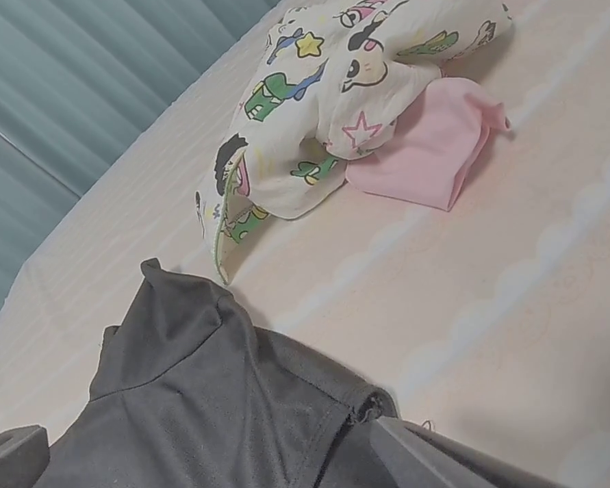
[request] What is the distance between the camera and point (105, 248)? Use a full sentence.
[reply] The distance between the camera and point (105, 248) comes out to 54.4cm.
[request] Is the separation between point (83, 403) and the camera under 50cm?
[reply] yes
[request] If you measured from the camera, would point (350, 101) or point (16, 31) be closer? Use a full sentence.
[reply] For point (350, 101) versus point (16, 31), closer to the camera is point (350, 101).
[request] Tell me: point (205, 407) or point (100, 365), which is nearer the camera? Use a full sentence.
[reply] In this photo, of point (205, 407) and point (100, 365), the one closer to the camera is point (205, 407).
[request] Distance between point (350, 101) and point (59, 456) please
Tell me briefly.
[reply] Point (350, 101) and point (59, 456) sit about 37.6cm from each other.
